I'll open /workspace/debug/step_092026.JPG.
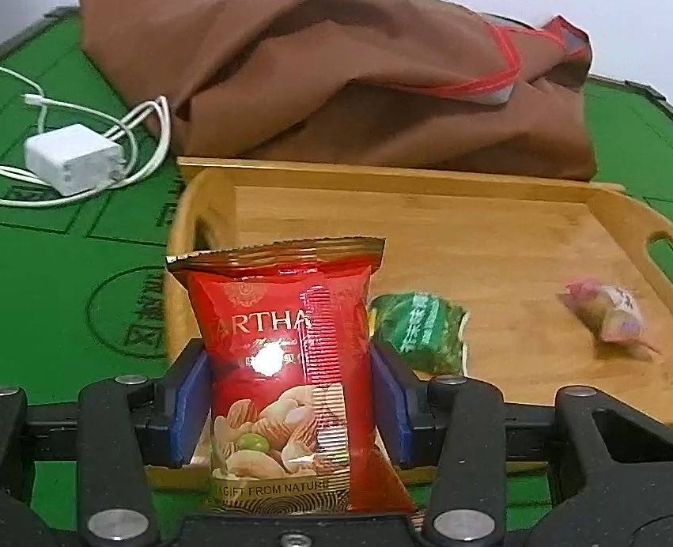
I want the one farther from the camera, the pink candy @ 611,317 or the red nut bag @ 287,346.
the pink candy
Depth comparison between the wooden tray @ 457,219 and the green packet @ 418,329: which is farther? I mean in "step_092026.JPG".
the wooden tray
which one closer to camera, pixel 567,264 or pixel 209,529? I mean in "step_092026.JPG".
pixel 209,529
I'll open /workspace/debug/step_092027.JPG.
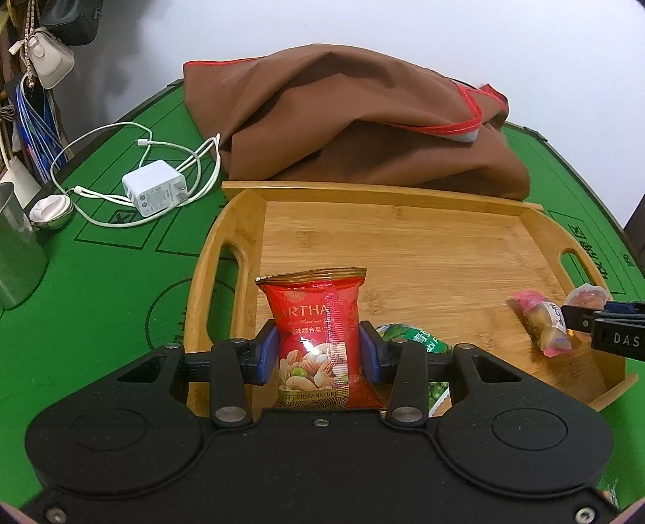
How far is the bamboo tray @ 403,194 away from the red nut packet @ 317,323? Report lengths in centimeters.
about 19.1 cm
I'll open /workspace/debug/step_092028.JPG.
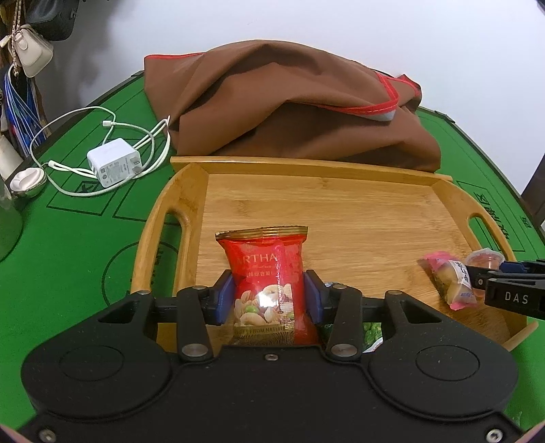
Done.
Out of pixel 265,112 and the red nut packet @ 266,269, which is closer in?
the red nut packet @ 266,269
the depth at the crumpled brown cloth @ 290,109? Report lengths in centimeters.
about 24.7 cm
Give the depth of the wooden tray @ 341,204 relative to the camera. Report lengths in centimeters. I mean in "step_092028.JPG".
about 25.3 cm
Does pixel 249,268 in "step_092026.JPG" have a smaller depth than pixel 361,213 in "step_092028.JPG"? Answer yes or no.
yes
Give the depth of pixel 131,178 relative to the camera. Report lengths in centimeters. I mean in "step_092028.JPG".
about 25.8 cm
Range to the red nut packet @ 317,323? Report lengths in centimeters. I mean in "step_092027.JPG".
about 13.4 cm
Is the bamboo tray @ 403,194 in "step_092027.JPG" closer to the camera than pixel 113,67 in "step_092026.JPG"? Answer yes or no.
yes
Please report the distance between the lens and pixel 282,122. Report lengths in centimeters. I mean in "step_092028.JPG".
about 25.5 cm
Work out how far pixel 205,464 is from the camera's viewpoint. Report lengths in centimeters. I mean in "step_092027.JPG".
about 4.3 cm
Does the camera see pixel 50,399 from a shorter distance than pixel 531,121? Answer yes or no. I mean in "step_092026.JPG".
yes
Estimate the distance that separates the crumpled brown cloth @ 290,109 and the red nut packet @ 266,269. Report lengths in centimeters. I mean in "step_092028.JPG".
about 17.8 cm
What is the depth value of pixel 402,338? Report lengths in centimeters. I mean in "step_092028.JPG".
about 6.0 cm
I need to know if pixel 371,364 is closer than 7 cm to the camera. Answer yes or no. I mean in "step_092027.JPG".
no
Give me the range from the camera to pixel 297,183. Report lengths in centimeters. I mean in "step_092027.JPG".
about 27.3 cm
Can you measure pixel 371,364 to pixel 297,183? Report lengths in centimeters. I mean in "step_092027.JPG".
about 20.2 cm
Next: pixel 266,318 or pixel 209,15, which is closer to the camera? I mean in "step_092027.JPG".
pixel 266,318
